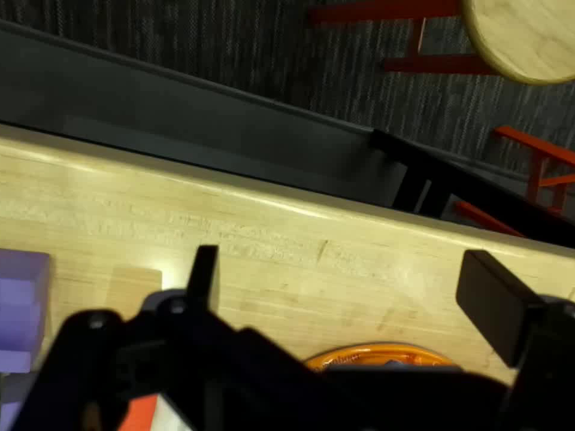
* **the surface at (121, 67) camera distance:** 43.5 in
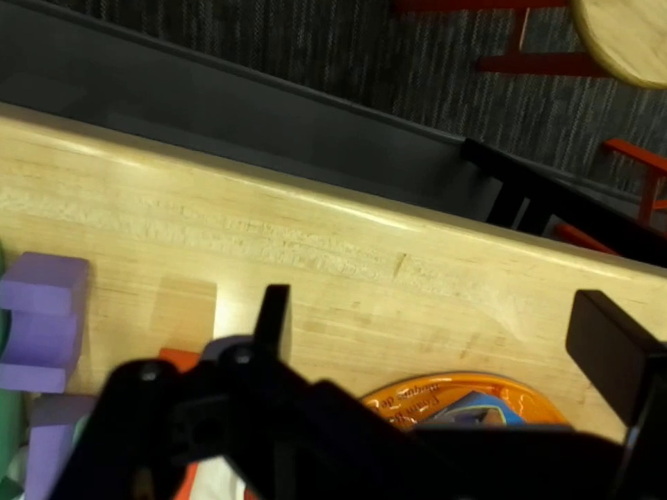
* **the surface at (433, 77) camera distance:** 50.6 in
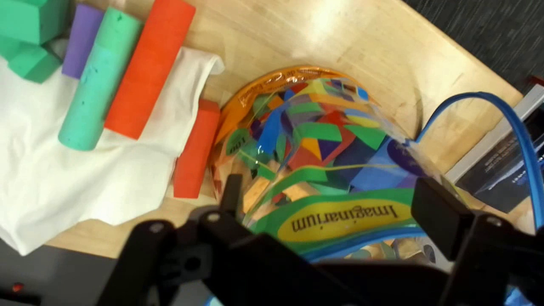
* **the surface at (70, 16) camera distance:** 13.6 in
